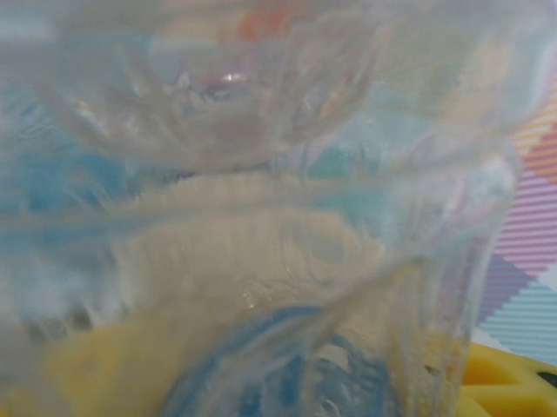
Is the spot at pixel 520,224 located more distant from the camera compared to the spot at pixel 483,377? Yes.
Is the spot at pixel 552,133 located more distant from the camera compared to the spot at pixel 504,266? No.
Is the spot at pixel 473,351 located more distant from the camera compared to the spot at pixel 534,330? No.
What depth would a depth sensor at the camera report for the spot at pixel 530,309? It's about 0.362 m away.
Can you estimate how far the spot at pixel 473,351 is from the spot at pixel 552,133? Looks like 0.331 m.
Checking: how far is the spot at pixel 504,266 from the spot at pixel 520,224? Around 0.050 m, point to point.
